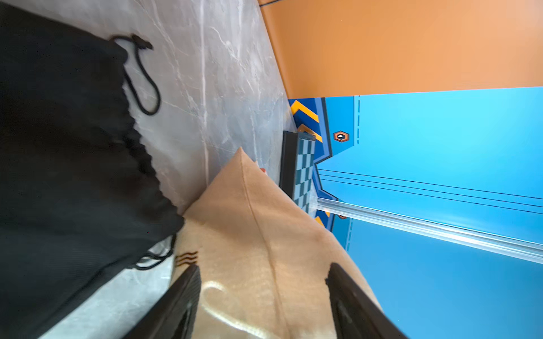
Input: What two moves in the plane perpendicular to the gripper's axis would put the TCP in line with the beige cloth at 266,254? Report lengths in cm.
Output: right by 0.1 cm; down by 4.3 cm
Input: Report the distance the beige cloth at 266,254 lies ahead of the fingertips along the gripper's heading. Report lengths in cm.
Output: 4.7 cm
